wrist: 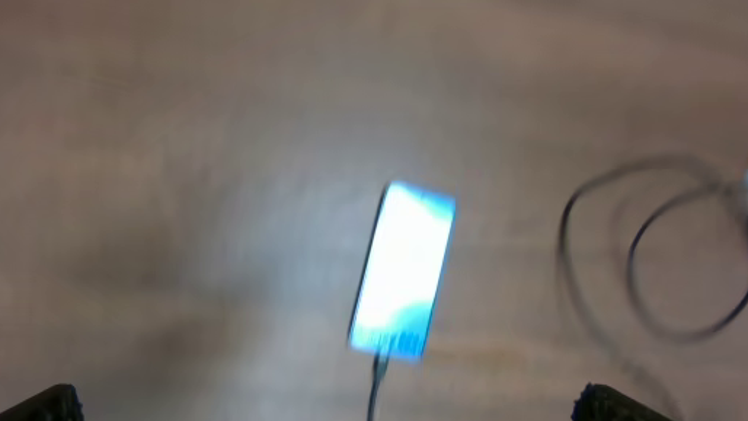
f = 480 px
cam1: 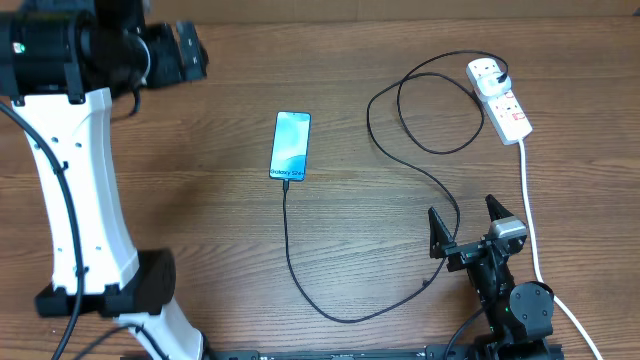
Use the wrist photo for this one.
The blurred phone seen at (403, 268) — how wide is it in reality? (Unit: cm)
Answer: 7.5 centimetres
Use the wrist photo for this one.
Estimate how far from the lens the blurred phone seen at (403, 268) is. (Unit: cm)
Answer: 46.1 centimetres
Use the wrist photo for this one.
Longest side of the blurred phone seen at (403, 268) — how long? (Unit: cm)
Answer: 16.5 centimetres
